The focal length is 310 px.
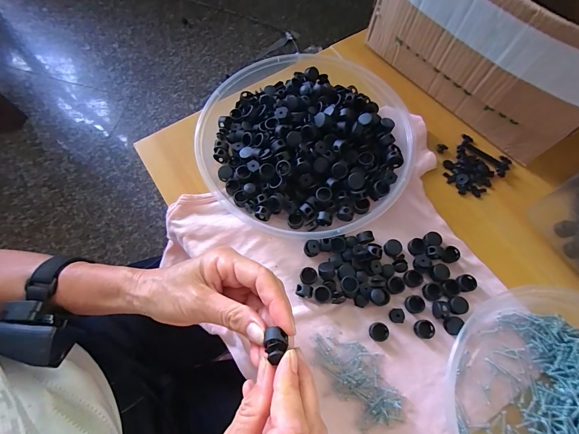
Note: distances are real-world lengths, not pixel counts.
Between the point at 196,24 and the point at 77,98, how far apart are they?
1.642 feet

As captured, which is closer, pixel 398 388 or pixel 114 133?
pixel 398 388

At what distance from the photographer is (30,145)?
0.95 metres

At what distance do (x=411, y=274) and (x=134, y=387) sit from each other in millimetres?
331

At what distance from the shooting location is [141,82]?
1058 mm

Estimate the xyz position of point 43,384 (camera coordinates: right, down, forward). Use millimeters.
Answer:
(-223, 153, 277)

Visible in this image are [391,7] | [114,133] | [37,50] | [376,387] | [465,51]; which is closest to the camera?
[376,387]

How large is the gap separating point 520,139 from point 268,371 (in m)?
0.36

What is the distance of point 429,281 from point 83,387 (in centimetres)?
35.3

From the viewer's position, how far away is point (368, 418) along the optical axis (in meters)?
0.27

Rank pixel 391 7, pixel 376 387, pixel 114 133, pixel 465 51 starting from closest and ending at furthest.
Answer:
1. pixel 376 387
2. pixel 465 51
3. pixel 391 7
4. pixel 114 133

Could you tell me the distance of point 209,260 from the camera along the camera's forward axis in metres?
0.24

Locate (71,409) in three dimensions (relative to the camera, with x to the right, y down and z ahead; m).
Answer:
(-0.198, 0.175, 0.278)

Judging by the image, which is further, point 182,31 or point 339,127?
point 182,31

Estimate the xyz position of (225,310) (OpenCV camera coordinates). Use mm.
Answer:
(-48, 69, 226)

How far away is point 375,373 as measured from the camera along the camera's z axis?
11.19 inches

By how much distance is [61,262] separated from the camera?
0.914ft

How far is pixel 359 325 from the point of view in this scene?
11.78 inches

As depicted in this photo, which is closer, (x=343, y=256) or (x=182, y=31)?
(x=343, y=256)

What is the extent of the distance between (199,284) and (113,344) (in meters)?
0.22

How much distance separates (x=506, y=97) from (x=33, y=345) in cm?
48.9

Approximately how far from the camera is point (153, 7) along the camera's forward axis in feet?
3.93

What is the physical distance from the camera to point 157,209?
90.1 cm
